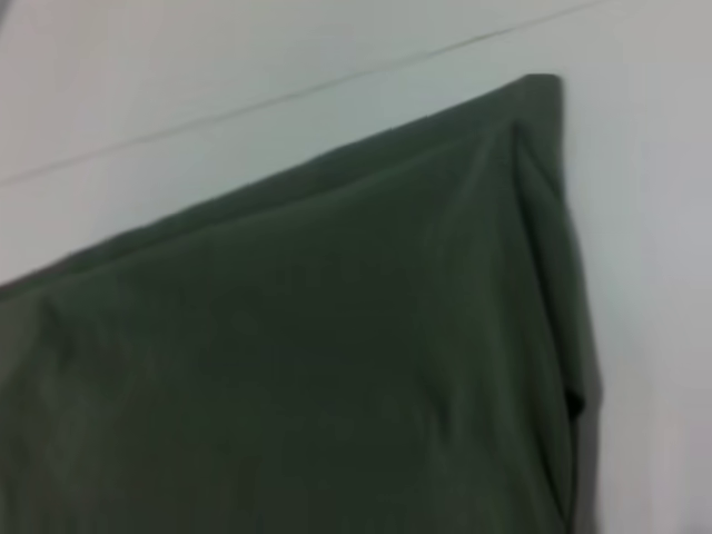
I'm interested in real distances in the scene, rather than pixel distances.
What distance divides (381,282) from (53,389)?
0.900ft

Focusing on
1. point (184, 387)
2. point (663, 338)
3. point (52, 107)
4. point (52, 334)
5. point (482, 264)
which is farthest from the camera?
point (52, 107)

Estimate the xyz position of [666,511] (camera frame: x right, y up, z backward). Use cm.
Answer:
(10.8, -8.6, -24.1)

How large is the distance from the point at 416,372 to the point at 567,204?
4.14 inches

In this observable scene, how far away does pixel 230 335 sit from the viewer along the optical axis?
0.41 meters

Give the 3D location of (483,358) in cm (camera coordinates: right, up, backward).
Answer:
(5.4, -4.1, -30.3)

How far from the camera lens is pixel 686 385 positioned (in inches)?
9.99

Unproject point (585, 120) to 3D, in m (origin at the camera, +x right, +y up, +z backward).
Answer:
(0.106, 0.070, -0.323)

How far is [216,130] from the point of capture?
19.89 inches

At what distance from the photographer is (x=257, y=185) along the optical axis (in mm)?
450

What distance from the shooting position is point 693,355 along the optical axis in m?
0.26

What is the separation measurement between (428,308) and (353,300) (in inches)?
1.89

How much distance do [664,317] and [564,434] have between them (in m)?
0.06

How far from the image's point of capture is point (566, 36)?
0.35 meters

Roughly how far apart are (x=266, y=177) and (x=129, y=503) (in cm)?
21.7

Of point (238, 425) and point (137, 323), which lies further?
point (137, 323)

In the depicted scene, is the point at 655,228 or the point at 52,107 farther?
the point at 52,107

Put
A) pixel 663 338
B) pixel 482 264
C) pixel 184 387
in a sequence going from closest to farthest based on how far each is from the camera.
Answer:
pixel 663 338, pixel 482 264, pixel 184 387

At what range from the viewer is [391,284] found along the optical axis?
1.155 ft

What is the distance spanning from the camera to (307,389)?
13.99 inches

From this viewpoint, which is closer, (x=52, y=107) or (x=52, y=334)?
(x=52, y=334)

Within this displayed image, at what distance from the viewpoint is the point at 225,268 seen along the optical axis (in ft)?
1.42

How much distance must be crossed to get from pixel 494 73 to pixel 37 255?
1.397 feet
